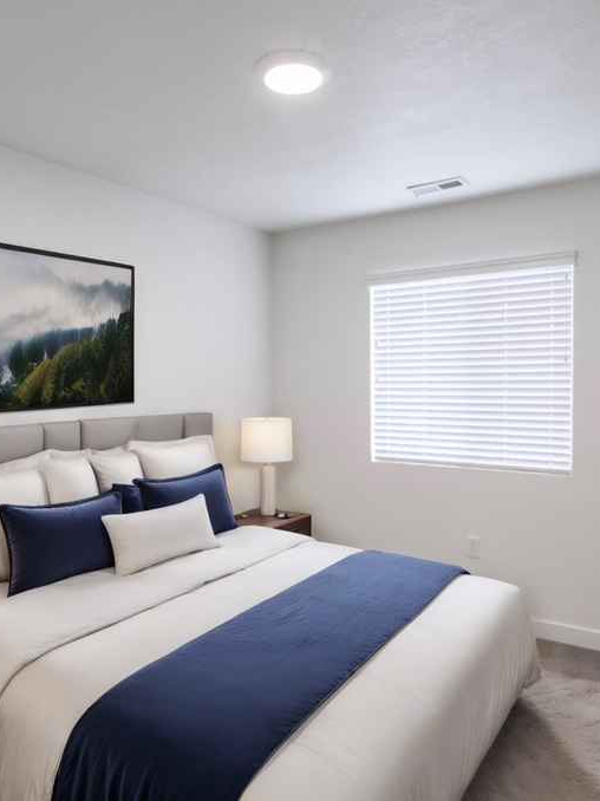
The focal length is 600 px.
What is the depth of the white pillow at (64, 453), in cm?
308.4
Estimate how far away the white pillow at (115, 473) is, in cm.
318.4
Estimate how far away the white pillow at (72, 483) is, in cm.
292.4
